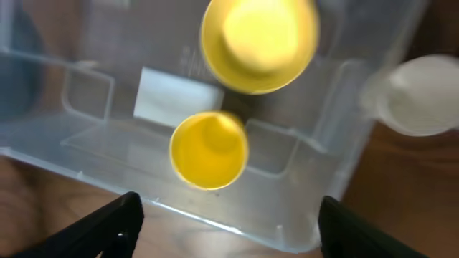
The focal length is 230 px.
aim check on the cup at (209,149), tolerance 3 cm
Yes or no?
no
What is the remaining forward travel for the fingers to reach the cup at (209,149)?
18.1 cm
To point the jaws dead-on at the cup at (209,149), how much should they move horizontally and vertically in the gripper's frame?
left by 2.4 cm / down by 7.4 cm
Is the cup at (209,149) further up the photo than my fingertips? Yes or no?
yes
